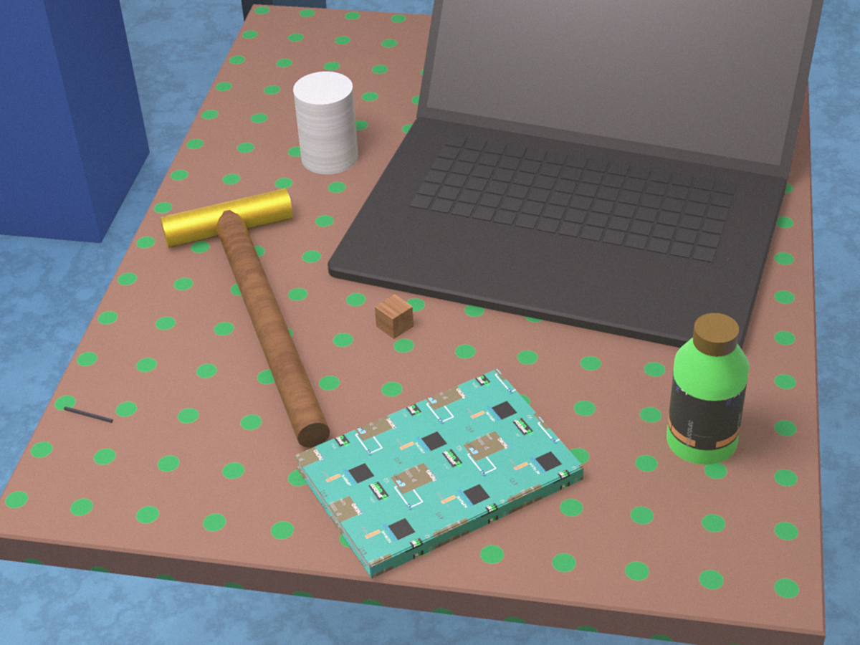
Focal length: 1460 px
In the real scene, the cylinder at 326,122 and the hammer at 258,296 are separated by 20 cm, point to point.
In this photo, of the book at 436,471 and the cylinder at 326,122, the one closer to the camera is the book.
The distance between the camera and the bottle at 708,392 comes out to 100 cm.
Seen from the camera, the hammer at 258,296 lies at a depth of 116 cm.
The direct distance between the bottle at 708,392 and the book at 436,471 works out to 20 cm.
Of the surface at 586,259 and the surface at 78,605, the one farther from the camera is the surface at 78,605.
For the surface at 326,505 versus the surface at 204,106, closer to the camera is the surface at 326,505.
